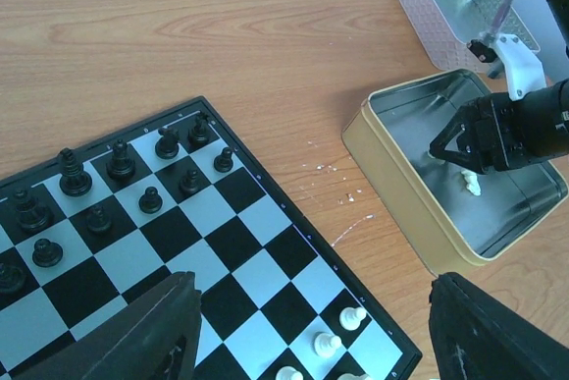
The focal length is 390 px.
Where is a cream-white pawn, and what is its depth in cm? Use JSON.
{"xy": [351, 317], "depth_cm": 27.4}
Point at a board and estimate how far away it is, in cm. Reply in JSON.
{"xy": [273, 283], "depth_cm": 27.8}
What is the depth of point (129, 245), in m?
0.256
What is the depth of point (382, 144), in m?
0.351
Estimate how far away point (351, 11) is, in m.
0.521
